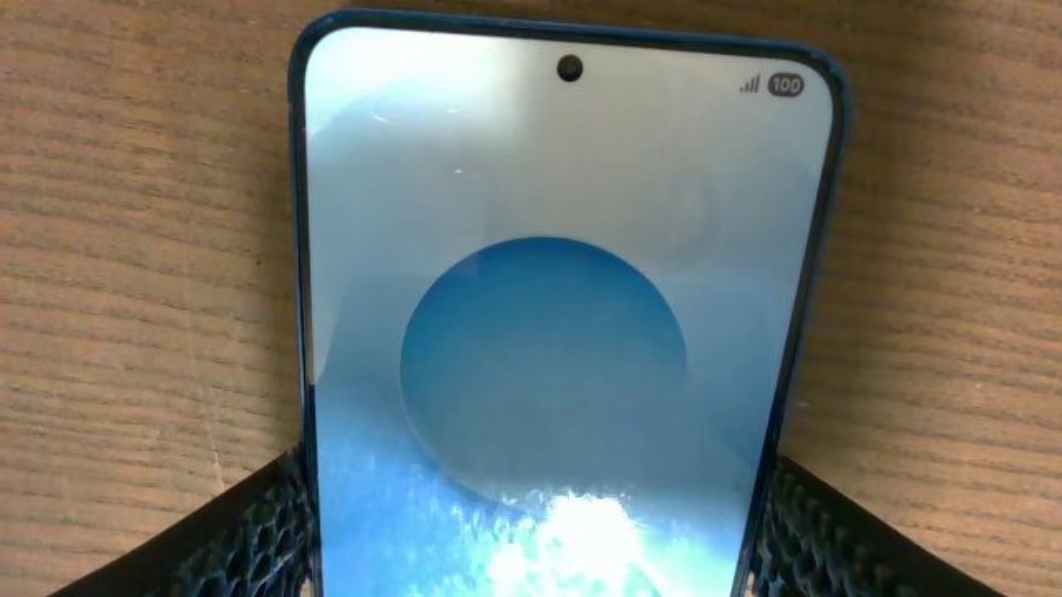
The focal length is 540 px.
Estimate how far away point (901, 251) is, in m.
0.085
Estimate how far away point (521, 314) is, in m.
0.077
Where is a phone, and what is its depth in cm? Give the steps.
Position in the image: (566, 176)
Edges: (299, 302), (807, 308)
Apparent span = sqrt((807 - 299)**2 + (308 - 302)**2) = 508 px
Physical span ~ 7.3 cm
Distance = focal length * physical span / apparent span = 540 * 7.3 / 508 = 7.8 cm
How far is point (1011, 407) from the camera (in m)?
0.092
